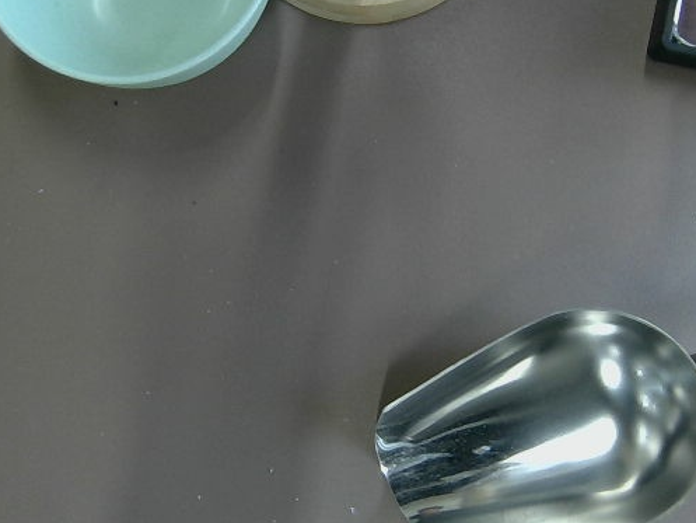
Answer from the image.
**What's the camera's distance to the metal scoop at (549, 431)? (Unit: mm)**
298 mm

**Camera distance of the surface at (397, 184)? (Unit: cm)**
32.5 cm

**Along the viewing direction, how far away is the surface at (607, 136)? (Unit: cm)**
32.1 cm

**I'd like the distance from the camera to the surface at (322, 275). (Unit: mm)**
326 mm

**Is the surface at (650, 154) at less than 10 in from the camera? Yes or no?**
no

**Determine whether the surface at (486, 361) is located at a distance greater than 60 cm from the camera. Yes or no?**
no

